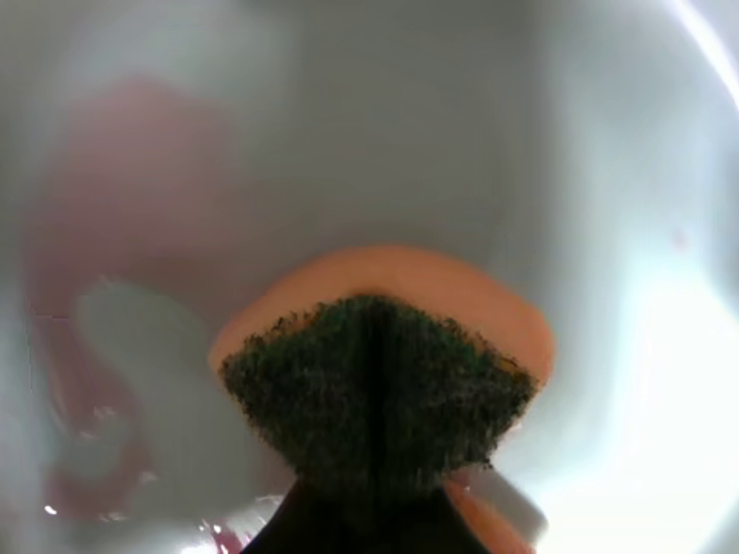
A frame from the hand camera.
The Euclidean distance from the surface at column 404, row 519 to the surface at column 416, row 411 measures 15 millimeters.
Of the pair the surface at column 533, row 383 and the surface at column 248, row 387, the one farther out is the surface at column 533, row 383.
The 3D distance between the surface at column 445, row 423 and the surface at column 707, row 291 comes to 83 millimeters.
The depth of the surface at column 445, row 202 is 96 millimeters.
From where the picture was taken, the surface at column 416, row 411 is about 73 millimeters away.
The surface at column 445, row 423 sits 73 millimeters from the camera.
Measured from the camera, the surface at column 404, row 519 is 63 millimeters away.
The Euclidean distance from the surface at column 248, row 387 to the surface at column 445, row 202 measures 49 millimeters.
